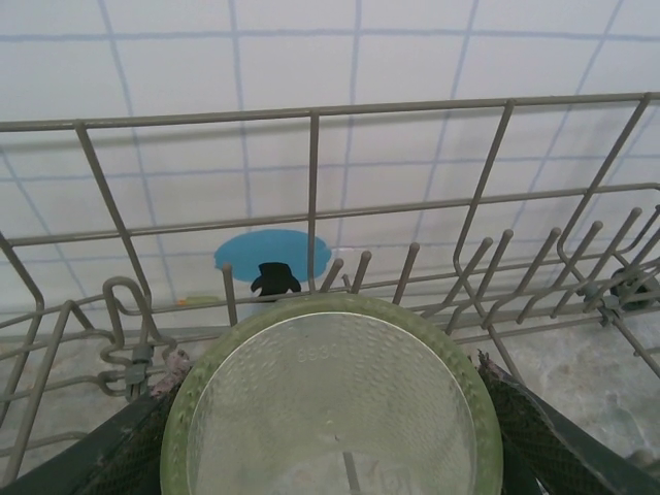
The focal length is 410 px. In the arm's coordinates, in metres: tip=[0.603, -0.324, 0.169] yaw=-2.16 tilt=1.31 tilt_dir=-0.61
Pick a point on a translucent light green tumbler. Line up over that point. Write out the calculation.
Translucent light green tumbler: pixel (332, 402)
Going straight down, the gripper lands at: (334, 388)
Offset right in the image ≈ -0.001 m
Offset up in the image ≈ -0.002 m
Image right, in the arm's axes = (cos(yaw), sin(yaw)) = (cos(-2.16), sin(-2.16)) = (-0.556, -0.831)
Image up, in the arm's axes = (-sin(yaw), cos(yaw)) = (0.831, -0.556)
Move = offset right × image right + offset up × image up = -0.001 × (-0.556, -0.831) + (-0.002) × (0.831, -0.556) = (-0.001, 0.002) m
New position = tip + move = (0.603, -0.324) + (-0.001, 0.002) = (0.602, -0.322) m
Distance to move = √((-0.001)² + 0.002²) = 0.002 m
Lined up already (within 0.02 m)? 0.002 < 0.02, so yes
